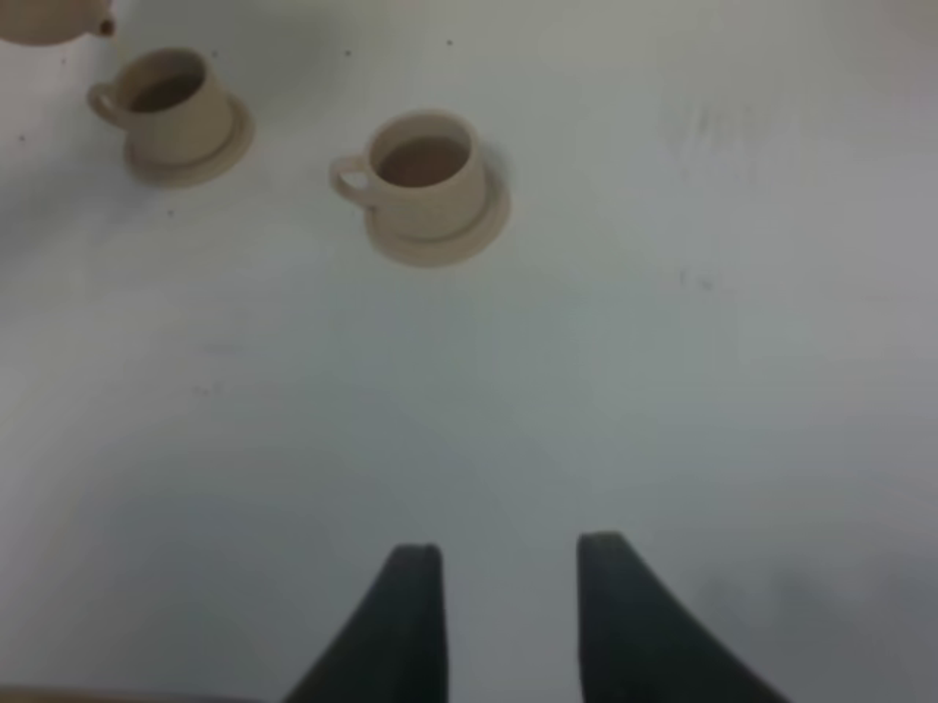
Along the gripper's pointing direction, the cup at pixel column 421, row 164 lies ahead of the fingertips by 29 cm.
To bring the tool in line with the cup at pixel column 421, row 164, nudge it left.
